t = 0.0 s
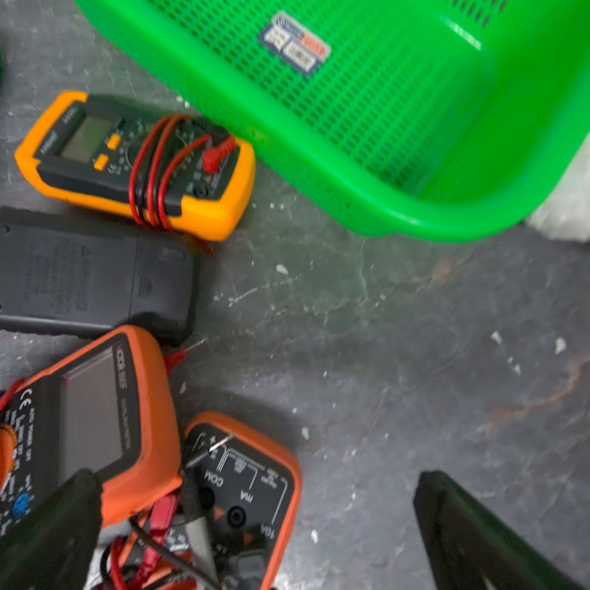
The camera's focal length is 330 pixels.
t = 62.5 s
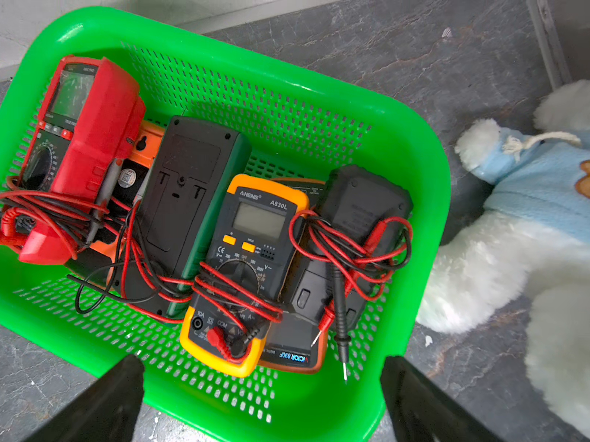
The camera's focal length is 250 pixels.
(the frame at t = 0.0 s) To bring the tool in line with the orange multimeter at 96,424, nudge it left.
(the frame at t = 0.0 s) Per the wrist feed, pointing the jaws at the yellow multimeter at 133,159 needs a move up.
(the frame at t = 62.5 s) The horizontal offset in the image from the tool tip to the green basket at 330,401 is 49 millimeters to the right.
